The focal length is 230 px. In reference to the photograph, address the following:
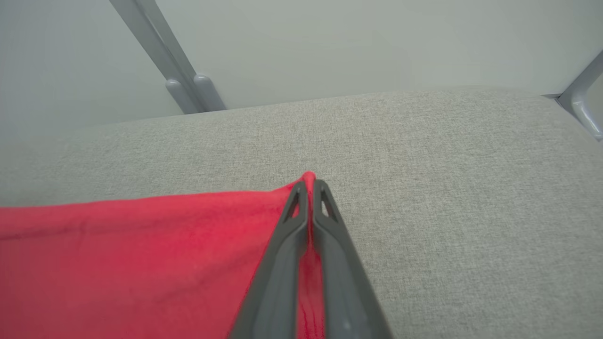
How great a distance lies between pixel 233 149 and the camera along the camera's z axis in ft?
0.772

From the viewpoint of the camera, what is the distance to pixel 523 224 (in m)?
0.169

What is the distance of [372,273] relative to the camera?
159 mm

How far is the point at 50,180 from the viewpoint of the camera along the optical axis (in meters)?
0.237

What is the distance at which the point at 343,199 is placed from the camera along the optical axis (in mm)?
191

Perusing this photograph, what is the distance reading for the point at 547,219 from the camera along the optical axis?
0.556 ft

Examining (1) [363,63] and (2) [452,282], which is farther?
(1) [363,63]

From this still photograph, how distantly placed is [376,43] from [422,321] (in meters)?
0.489

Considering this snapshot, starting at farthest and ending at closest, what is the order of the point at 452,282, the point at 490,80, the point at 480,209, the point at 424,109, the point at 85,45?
the point at 490,80, the point at 85,45, the point at 424,109, the point at 480,209, the point at 452,282

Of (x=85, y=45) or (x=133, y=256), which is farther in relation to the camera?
(x=85, y=45)

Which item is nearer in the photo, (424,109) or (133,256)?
(133,256)

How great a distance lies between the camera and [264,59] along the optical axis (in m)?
0.500

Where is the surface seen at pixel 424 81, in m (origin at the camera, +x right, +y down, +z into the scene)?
(0.294, -0.210, 0.550)

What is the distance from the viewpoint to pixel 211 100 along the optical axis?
0.588 m

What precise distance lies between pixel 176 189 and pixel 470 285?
0.790 ft

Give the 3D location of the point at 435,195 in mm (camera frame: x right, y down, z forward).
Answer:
(109, 21, 187)

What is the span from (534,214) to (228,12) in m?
0.514

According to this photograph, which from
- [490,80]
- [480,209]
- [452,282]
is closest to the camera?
[452,282]

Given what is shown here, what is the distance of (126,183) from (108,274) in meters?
0.096

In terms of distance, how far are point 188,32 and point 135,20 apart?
0.315ft

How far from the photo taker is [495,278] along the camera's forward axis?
0.151 m

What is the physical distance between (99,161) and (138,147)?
43mm

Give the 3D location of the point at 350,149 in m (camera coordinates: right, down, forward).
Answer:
(0.047, -0.018, 0.219)
